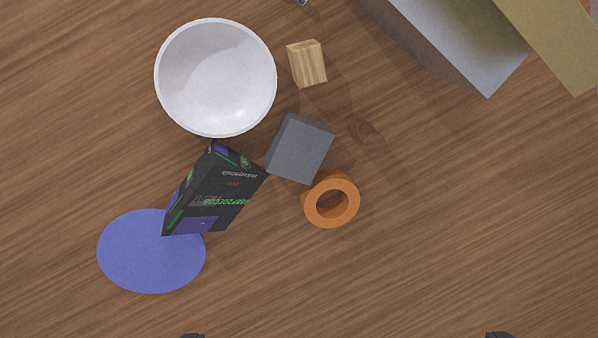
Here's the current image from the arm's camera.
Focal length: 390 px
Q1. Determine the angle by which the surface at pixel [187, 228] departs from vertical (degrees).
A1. 49

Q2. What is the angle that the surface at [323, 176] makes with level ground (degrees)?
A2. 90

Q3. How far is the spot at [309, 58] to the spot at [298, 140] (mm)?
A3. 68

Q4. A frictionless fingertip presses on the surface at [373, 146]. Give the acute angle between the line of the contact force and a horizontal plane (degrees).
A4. 90

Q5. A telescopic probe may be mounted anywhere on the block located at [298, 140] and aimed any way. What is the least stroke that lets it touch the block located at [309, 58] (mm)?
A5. 25

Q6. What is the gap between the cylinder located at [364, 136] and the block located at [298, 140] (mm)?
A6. 18

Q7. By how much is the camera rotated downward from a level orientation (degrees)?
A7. 61

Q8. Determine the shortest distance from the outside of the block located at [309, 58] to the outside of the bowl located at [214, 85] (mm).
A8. 13

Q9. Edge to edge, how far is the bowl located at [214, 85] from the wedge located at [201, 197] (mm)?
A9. 8

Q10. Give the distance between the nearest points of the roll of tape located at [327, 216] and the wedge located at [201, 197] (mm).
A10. 35

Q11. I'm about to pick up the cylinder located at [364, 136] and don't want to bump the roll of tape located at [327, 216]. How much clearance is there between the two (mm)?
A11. 35

